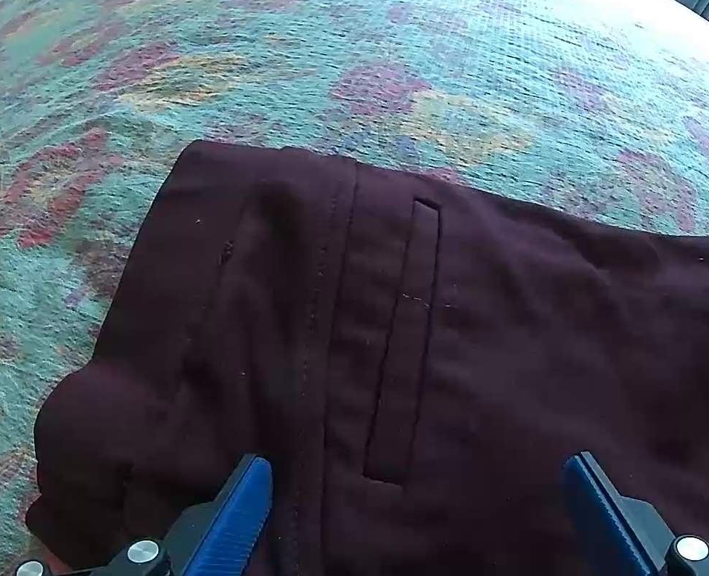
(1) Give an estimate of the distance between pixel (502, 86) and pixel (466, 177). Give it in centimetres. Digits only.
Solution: 12.1
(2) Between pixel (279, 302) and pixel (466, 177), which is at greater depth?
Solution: pixel (466, 177)
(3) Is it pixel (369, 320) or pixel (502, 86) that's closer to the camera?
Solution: pixel (369, 320)
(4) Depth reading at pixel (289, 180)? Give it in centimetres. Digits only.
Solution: 16.6
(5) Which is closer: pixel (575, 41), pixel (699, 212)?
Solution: pixel (699, 212)
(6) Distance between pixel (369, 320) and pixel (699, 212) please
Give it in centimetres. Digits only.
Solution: 26.2
